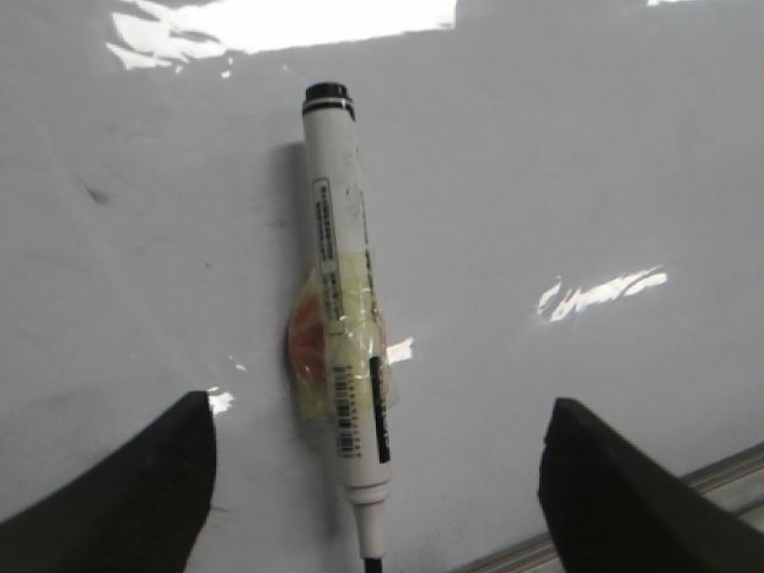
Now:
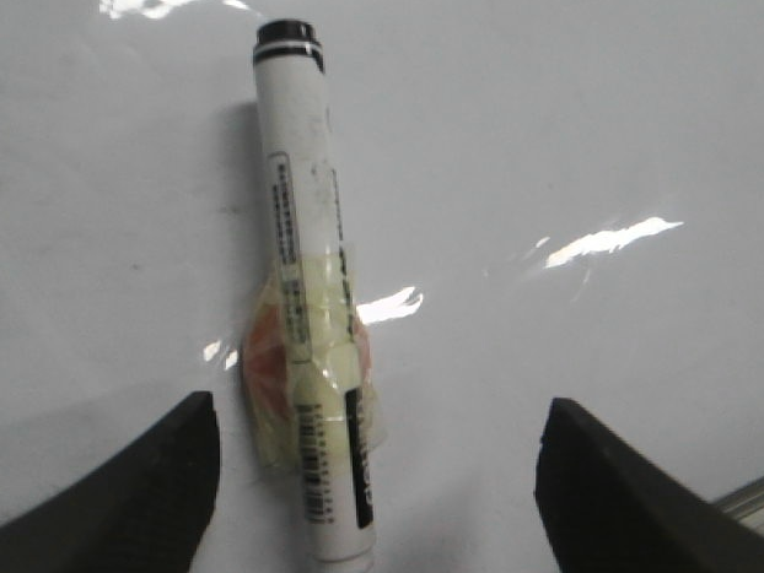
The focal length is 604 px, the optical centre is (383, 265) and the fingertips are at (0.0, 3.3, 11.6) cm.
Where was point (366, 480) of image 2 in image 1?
[385, 427]
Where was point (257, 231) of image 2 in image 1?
[298, 241]
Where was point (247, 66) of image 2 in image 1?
[297, 116]
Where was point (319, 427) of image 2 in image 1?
[350, 383]
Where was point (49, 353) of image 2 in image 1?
[142, 329]
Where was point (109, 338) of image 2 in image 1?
[187, 318]
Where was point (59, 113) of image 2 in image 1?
[154, 147]
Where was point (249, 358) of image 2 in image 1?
[293, 336]
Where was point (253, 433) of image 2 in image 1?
[295, 396]
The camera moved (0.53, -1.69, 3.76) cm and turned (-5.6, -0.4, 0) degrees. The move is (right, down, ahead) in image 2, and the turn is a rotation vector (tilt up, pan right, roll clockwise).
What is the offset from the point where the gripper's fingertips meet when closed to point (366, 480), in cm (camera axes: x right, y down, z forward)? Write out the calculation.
Same point in image 1: (385, 427)
Lens distortion: small
Corrected for the turn = (385, 427) rotated by (5.6, 0.4, 0) degrees = (389, 365)
Shift in y = 365 - 480 = -115 px
Pixels from centre = 365 - 265 = 100 px
Depth = (focal length × move down - pixels from centre × move ahead) / shift = (604 × (-1.69) - 100 × 3.76) / (-115) = (-1020.76 - 376) / (-115) = -1396.76 / (-115) = 12.1 cm
Right of the camera = (x - centre x) × depth / focal length = (366 - 383) × 12.1 / 604 = -0.3 cm
Down from the camera = (y - centre y) × depth / focal length = (480 - 265) × 12.1 / 604 = 4.3 cm
From the fingertips = (right, down, depth) - fingertips = (-0.3, 4.3, 12.1) - (0.0, 3.3, 11.6) = (-0.3, 1.0, 0.5) cm
Between the fingers? maybe
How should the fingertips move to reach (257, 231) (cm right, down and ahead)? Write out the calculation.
Same point in image 1: (298, 241)
Lens distortion: small
Corrected for the turn = (298, 241) rotated by (5.6, 0.4, 0) degrees = (302, 182)
Shift in y = 182 - 231 = -49 px
Pixels from centre = 182 - 265 = -83 px
Depth = (focal length × move down - pixels from centre × move ahead) / shift = (604 × (-1.69) - (-83) × 3.76) / (-49) = (-1020.76 - (-312.08)) / (-49) = -708.68 / (-49) = 14.5 cm
Right of the camera = (x - centre x) × depth / focal length = (257 - 383) × 14.5 / 604 = -3.0 cm
Down from the camera = (y - centre y) × depth / focal length = (231 - 265) × 14.5 / 604 = -0.8 cm
From the fingertips = (right, down, depth) - fingertips = (-3.0, -0.8, 14.5) - (0.0, 3.3, 11.6) = (-3.0, -4.1, 2.9) cm
Between the fingers? no
